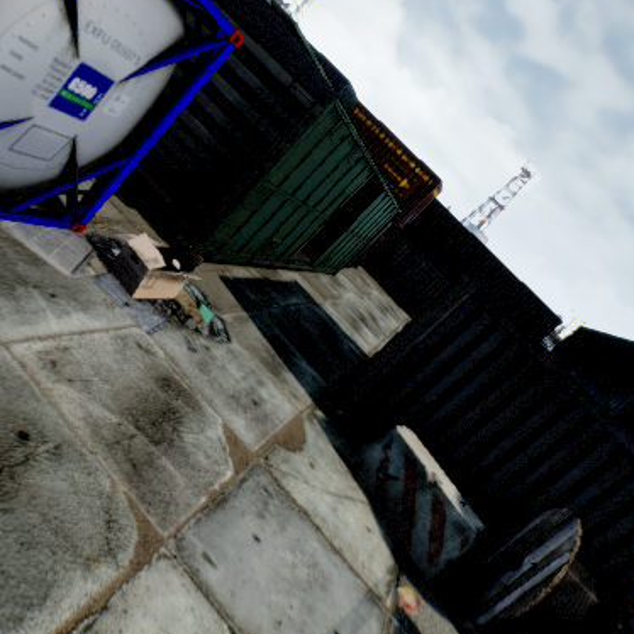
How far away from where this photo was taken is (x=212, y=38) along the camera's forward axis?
226 inches

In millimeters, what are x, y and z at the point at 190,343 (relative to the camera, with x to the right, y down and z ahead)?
(-1581, 318, 6672)

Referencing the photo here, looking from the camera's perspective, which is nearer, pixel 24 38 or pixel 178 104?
pixel 24 38

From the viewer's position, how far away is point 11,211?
5429 millimetres

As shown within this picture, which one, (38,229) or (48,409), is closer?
(48,409)

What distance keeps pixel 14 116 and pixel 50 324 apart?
1.81 metres

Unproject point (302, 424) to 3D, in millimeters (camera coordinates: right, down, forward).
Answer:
(-218, 1469, 7473)

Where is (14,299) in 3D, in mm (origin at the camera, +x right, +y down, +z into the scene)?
(-2636, -159, 4610)

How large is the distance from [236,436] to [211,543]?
164 centimetres

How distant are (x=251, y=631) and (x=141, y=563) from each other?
3.21ft

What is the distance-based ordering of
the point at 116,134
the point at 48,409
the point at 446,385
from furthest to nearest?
1. the point at 446,385
2. the point at 116,134
3. the point at 48,409

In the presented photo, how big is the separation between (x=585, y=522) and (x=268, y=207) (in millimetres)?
6924

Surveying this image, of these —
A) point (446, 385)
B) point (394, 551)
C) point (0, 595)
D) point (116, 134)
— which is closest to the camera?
point (0, 595)

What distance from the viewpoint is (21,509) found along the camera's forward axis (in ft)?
10.4

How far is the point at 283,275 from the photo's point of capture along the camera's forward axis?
45.7 feet

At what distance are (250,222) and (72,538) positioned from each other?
6.93 m

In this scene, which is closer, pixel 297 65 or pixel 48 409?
pixel 48 409

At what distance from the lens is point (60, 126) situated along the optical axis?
4.97 meters

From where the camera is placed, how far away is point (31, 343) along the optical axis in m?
4.36

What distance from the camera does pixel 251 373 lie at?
7.44m

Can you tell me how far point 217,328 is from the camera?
7738 millimetres

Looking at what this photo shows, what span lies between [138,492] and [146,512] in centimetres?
17

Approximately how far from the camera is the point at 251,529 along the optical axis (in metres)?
4.80
